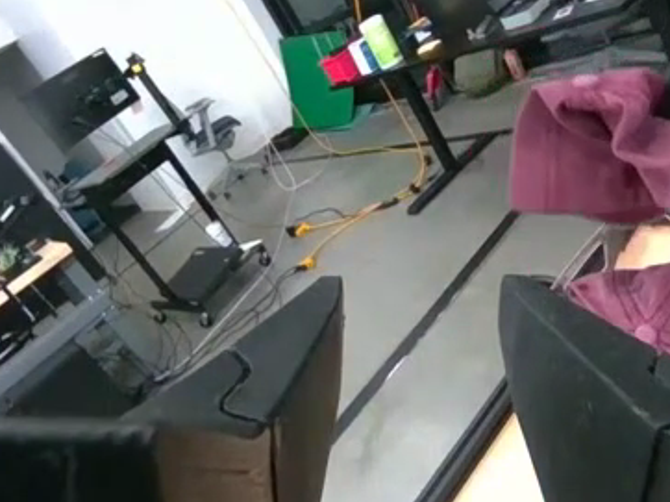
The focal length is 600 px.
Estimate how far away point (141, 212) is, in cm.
434.6
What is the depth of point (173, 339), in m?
3.240
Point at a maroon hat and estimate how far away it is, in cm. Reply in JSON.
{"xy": [652, 175], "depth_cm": 40.8}
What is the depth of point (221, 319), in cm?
332.7
